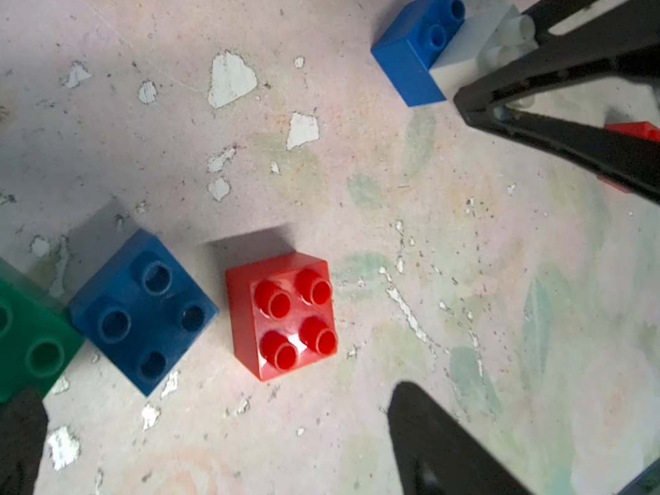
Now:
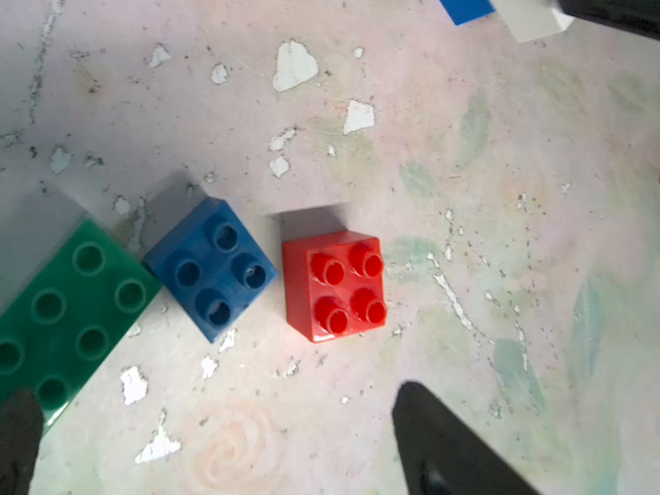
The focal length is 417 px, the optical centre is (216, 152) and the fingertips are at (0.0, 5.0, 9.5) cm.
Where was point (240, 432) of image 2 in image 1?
[189, 482]
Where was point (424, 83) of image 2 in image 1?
[368, 92]
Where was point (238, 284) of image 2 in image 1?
[173, 328]
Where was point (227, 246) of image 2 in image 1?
[158, 288]
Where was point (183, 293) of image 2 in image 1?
[109, 345]
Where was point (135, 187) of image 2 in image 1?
[55, 224]
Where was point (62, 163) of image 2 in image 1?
out of view
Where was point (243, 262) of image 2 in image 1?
[178, 304]
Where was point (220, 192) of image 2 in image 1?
[154, 222]
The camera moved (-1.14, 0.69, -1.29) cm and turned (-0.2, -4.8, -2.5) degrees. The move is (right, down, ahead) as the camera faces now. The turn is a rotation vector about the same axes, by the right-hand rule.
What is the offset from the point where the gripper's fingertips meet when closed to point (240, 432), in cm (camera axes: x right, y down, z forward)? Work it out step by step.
In image 1: (189, 482)
Lens distortion: small
Corrected for the turn = (189, 482) rotated by (0.2, 4.8, 2.5) degrees = (210, 478)
Shift in y = 478 − 432 = 46 px
Pixels from centre = 478 − 152 = 326 px
Depth = (focal length × move down − pixels from centre × move ahead) ÷ shift = (417 × 0.69 − 326 × (-1.29)) ÷ 46 = (287.73 − (-420.54)) ÷ 46 = 708.27 ÷ 46 = 15.4 cm
Right of the camera ≈ 0.9 cm
Down from the camera ≈ 9.6 cm
From the fingertips = (right, down, depth) − fingertips = (0.9, 9.6, 15.4) − (0.0, 5.0, 9.5) = (0.9, 4.6, 5.9) cm
Between the fingers? no
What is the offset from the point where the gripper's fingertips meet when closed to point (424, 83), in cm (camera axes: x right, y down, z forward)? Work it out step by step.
In image 1: (368, 92)
Lens distortion: small, but non-square pixels can throw off triangulation
Estimated depth ≈ 18.2 cm
Right of the camera ≈ 9.1 cm
Down from the camera ≈ -2.8 cm
From the fingertips = (right, down, depth) − fingertips = (9.1, -2.8, 18.2) − (0.0, 5.0, 9.5) = (9.1, -7.8, 8.7) cm
Between the fingers? no
